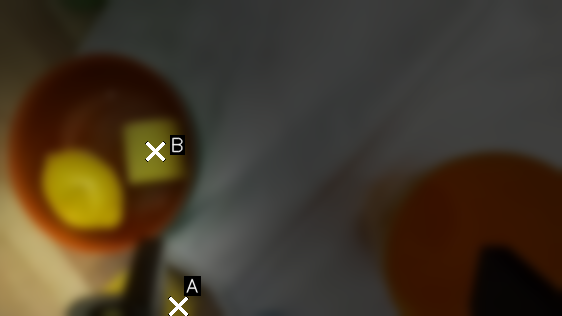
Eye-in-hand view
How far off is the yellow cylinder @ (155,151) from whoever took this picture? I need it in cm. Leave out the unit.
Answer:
33.9
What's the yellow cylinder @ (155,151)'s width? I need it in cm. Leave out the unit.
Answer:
3.7
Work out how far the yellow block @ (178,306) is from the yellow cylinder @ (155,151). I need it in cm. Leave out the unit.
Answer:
9.8
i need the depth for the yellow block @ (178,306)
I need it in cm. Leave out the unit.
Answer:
35.5
